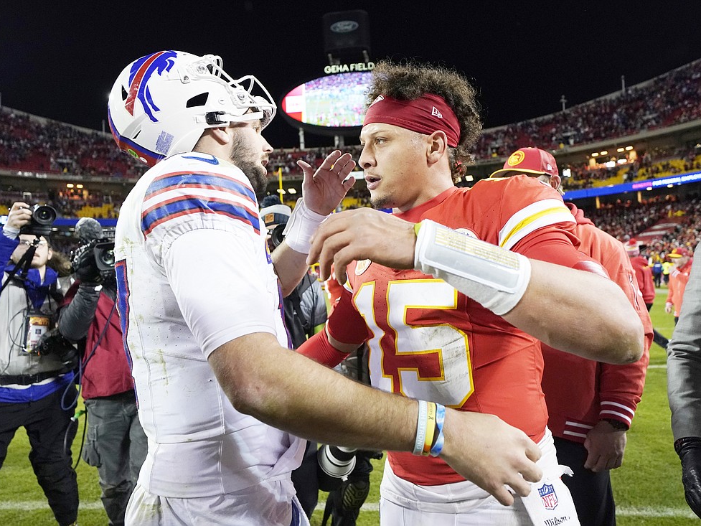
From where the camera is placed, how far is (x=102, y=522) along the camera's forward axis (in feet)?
13.5

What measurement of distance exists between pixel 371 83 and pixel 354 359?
2176 millimetres

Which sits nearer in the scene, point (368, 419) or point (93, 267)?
point (368, 419)

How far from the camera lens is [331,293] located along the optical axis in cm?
409

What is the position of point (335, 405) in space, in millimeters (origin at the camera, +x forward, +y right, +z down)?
(1027, -30, 289)

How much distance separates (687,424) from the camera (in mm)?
2030

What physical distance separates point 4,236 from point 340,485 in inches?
107

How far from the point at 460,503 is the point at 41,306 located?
360cm

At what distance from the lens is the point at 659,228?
35153 mm

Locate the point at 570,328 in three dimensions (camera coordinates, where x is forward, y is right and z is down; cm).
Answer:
(112, 50, 15)

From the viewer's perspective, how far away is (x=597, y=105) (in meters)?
44.0

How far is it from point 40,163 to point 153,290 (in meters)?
48.7

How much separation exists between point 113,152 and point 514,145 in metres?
36.8

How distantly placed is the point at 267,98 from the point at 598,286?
167 centimetres

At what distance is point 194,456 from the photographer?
4.62ft

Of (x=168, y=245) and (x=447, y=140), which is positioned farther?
(x=447, y=140)

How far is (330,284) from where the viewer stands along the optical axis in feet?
13.7

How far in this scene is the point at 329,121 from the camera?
87.5 feet

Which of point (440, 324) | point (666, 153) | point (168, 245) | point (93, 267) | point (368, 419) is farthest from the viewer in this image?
point (666, 153)

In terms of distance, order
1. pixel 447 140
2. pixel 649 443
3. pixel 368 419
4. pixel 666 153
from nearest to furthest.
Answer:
pixel 368 419 < pixel 447 140 < pixel 649 443 < pixel 666 153

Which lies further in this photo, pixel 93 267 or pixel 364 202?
pixel 364 202

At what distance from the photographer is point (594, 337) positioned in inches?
44.5

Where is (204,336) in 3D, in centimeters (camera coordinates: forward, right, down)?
(110, -31, 16)
